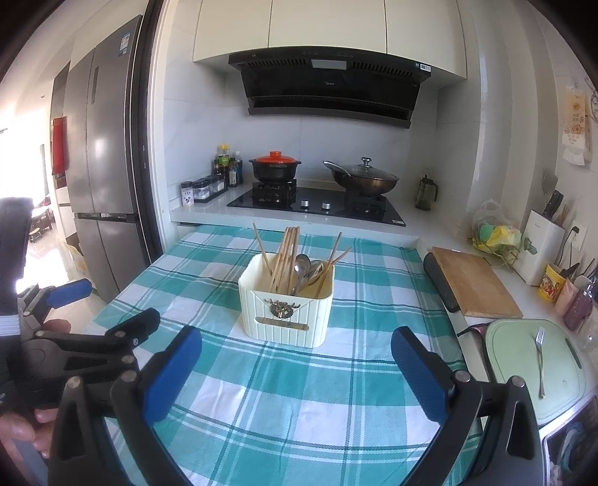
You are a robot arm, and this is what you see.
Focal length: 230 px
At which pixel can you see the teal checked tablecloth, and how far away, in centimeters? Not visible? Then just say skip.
[299, 393], 33 centimetres

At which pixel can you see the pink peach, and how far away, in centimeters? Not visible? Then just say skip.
skip

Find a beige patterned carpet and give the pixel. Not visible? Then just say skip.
skip

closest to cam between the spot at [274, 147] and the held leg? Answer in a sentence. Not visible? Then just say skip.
skip

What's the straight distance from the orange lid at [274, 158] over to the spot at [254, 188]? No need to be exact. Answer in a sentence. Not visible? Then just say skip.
The Euclidean distance from the orange lid at [274, 158] to the spot at [254, 188] measures 17 centimetres.

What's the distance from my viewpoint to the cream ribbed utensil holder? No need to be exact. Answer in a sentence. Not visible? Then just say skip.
From the viewpoint of this photo, the cream ribbed utensil holder is 38 centimetres away.

